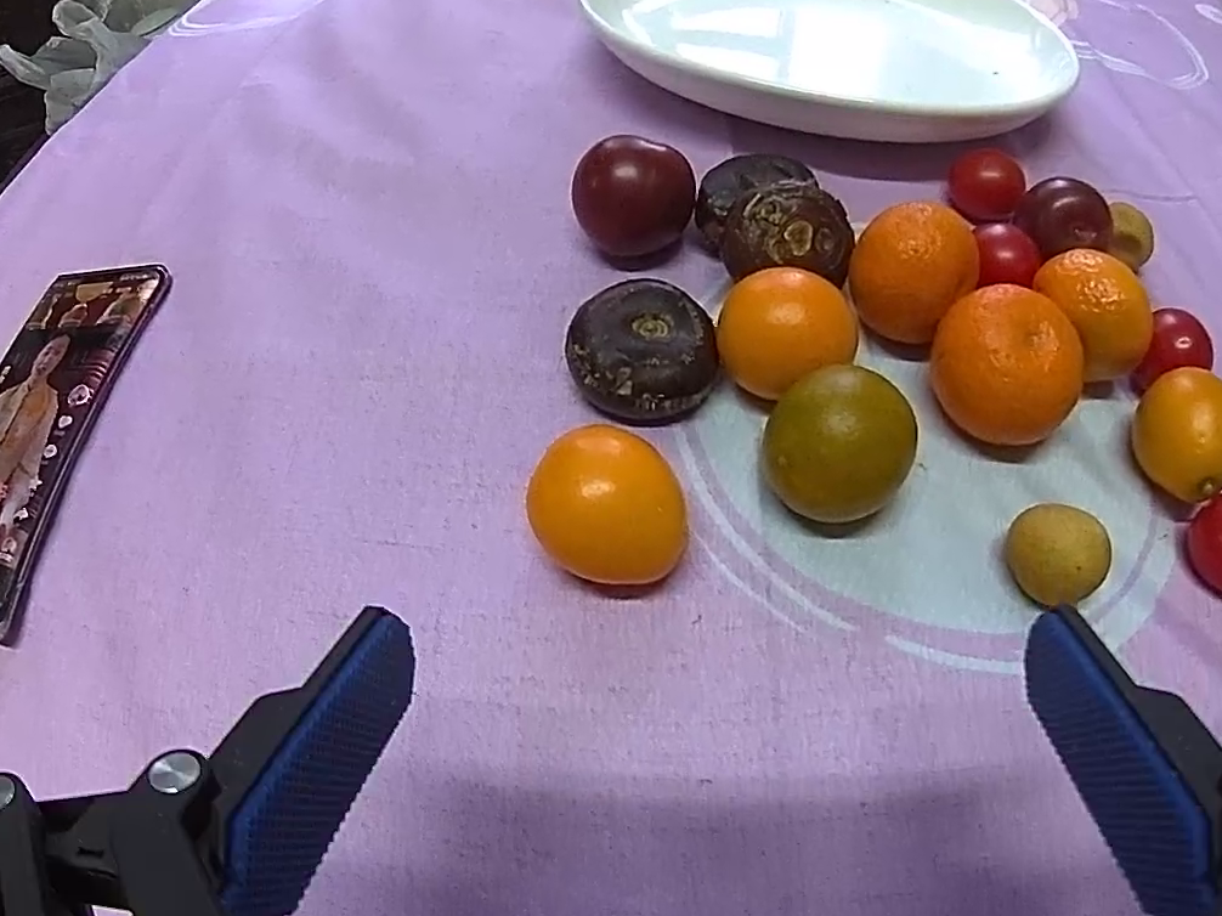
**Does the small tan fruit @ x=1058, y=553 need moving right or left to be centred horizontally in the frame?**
left

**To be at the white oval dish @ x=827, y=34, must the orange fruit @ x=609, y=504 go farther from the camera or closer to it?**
farther

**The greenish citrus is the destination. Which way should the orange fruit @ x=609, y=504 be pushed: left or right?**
right

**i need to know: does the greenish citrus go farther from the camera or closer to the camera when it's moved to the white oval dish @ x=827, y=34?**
farther

